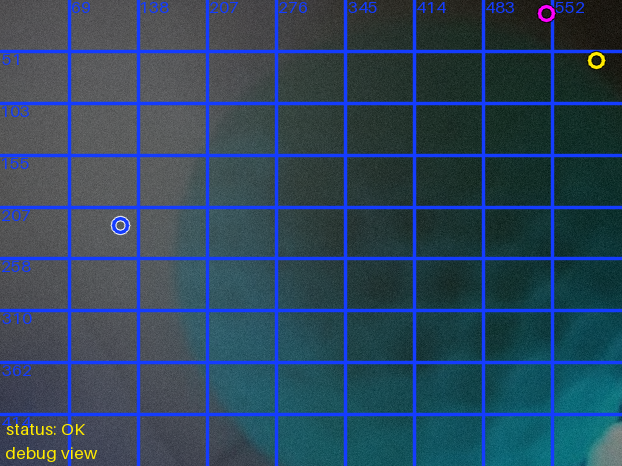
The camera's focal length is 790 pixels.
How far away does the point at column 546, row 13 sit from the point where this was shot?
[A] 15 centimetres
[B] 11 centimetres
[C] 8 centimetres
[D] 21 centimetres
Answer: [C] 8 centimetres
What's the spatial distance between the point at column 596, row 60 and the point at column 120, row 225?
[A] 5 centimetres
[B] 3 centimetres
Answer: [A] 5 centimetres
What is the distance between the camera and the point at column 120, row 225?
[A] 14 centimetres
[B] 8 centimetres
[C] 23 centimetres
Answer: [B] 8 centimetres
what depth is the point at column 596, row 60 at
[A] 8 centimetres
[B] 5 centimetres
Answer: [A] 8 centimetres
